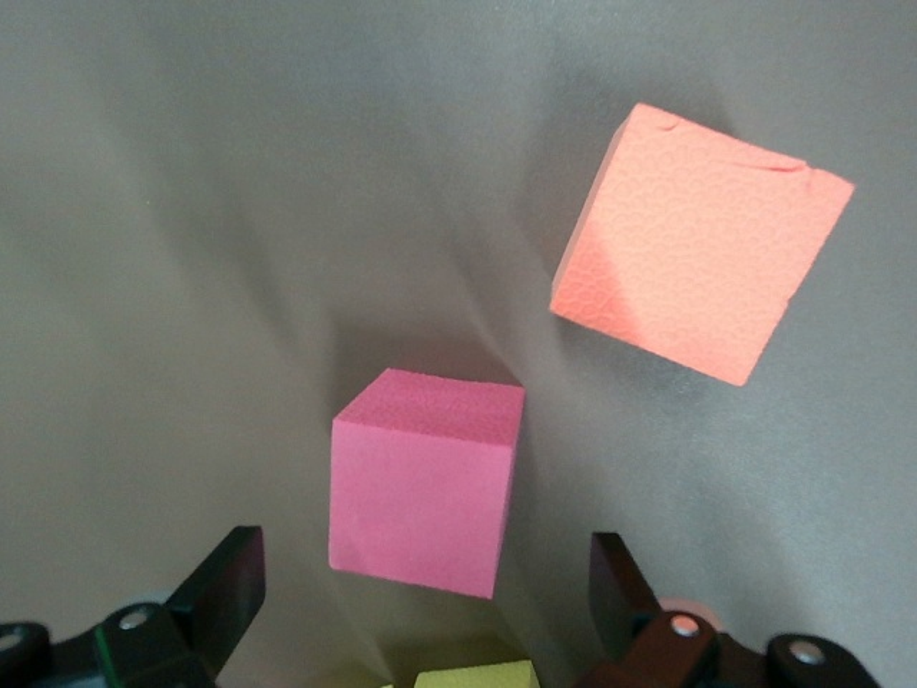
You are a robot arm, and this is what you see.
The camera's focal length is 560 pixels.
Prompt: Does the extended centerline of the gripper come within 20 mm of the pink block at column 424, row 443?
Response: no

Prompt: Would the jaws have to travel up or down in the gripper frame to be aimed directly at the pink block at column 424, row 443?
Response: up

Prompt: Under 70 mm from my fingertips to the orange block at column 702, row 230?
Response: no

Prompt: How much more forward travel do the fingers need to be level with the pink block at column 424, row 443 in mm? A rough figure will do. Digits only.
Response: 19

